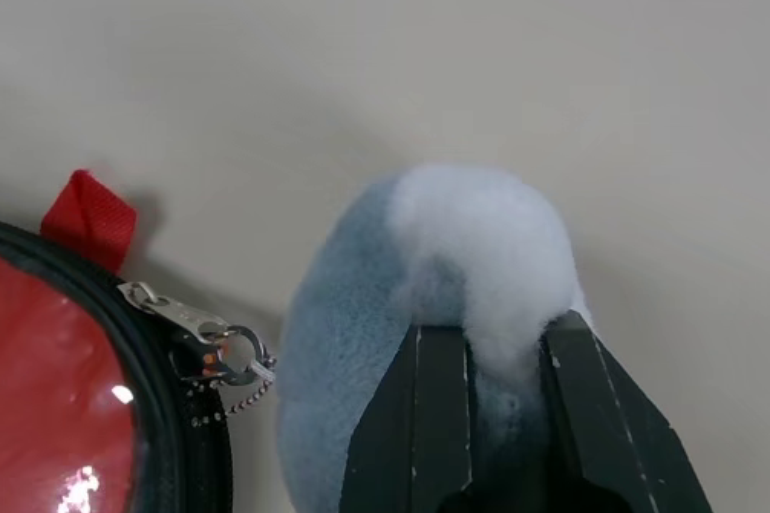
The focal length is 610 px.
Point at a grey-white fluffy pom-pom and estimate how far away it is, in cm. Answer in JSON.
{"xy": [441, 274], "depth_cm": 8.7}
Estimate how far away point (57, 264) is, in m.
0.17
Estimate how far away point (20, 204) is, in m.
0.19
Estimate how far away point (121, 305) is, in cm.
16.6
